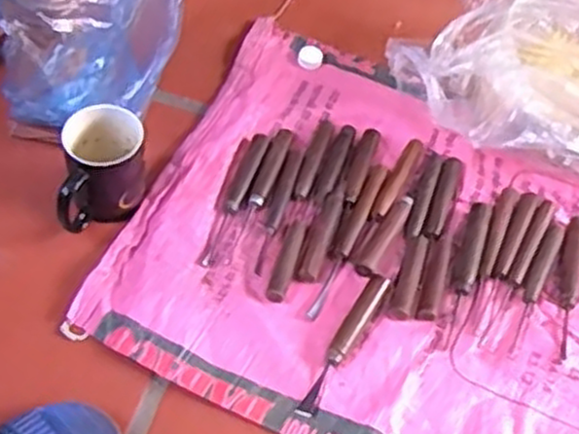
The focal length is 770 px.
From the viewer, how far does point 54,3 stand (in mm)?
744

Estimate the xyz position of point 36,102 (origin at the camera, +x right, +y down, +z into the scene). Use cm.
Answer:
(-27.3, -12.2, 81.1)

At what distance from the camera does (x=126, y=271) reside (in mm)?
754

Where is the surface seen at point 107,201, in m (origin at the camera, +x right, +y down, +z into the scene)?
(-0.187, -0.015, 0.772)

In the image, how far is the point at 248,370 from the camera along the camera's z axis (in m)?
0.715

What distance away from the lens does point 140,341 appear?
0.708m

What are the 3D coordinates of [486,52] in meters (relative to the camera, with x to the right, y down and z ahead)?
(0.208, -0.175, 0.860)

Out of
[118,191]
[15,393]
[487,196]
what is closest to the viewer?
[15,393]

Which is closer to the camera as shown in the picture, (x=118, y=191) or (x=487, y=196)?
(x=118, y=191)

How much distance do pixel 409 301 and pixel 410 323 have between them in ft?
0.079

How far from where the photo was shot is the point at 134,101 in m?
0.825

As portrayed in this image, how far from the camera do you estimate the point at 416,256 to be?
811mm

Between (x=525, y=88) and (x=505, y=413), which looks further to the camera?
(x=525, y=88)

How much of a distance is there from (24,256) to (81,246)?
59 mm

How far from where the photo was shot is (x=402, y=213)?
2.757 feet

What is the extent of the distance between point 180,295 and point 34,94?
271 millimetres

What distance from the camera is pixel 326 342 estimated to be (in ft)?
2.442

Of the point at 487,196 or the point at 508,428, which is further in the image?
the point at 487,196

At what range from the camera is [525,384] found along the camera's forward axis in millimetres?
742

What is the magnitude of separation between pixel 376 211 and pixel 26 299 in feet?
1.234

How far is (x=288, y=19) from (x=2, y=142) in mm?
405

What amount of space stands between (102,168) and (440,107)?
0.395 meters

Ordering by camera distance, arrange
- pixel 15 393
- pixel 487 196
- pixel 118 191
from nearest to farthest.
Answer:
pixel 15 393, pixel 118 191, pixel 487 196
